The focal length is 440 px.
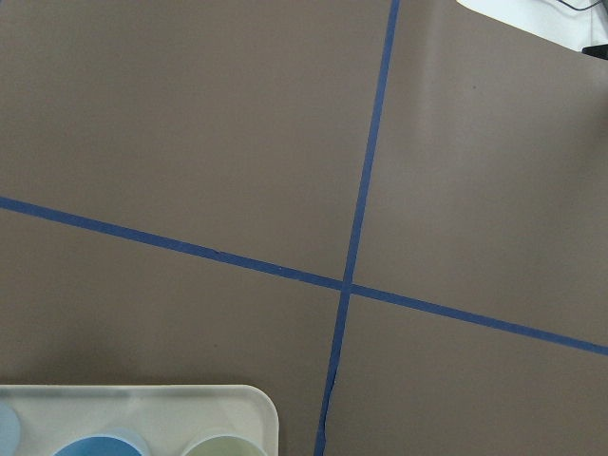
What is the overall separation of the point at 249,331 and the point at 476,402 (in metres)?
0.245

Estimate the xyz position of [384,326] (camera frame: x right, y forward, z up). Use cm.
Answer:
(8.0, 44.6, -9.7)

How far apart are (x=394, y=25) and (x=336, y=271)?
315mm

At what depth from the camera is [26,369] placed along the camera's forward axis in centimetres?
36.0

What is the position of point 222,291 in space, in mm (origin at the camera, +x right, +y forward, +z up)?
(-77, 414, -57)

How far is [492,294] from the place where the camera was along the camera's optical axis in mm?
485

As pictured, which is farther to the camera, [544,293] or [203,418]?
[544,293]

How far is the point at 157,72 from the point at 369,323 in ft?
1.089

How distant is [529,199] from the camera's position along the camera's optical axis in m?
0.528

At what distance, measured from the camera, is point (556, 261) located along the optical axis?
1.696 ft

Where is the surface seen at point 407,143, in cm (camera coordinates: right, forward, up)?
(11.7, 50.4, 9.9)

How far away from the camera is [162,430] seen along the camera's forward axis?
14.68 inches

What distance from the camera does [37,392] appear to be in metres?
0.356

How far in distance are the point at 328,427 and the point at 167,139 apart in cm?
31.5

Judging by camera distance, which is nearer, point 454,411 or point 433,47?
point 454,411

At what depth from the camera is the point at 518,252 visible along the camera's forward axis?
0.507 meters

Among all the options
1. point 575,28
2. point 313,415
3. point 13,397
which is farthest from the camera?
point 575,28

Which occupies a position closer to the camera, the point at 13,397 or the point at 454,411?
the point at 13,397

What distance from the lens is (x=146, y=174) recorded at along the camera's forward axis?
422 mm

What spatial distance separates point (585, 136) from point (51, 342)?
65.1 centimetres

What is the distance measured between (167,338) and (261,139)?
21.7 centimetres

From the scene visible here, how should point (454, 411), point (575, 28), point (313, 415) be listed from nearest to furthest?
point (313, 415) < point (454, 411) < point (575, 28)

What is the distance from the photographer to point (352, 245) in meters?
0.458
